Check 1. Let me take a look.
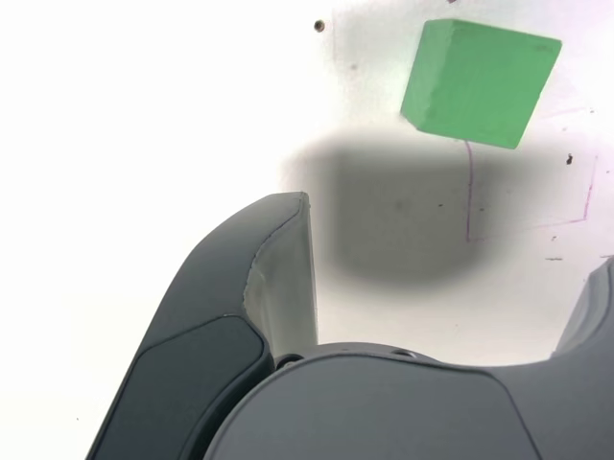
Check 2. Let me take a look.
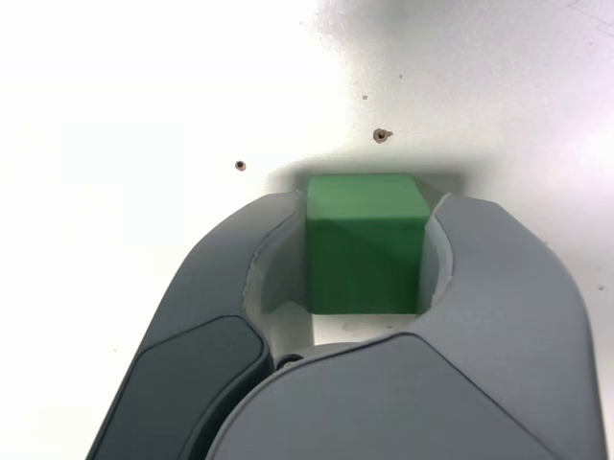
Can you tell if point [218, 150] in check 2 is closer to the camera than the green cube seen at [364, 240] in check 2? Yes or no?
No
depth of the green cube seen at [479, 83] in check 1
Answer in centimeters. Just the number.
13.6
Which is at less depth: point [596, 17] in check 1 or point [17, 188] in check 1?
point [596, 17] in check 1
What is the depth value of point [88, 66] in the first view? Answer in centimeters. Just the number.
17.7
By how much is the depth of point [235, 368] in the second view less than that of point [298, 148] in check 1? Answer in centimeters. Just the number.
12.6
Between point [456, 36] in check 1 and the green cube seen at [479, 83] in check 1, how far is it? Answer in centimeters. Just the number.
1.9
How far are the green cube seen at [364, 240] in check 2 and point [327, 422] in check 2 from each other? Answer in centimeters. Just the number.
6.5
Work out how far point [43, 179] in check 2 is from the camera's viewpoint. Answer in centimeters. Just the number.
16.5
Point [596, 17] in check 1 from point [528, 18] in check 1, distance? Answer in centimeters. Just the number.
2.7
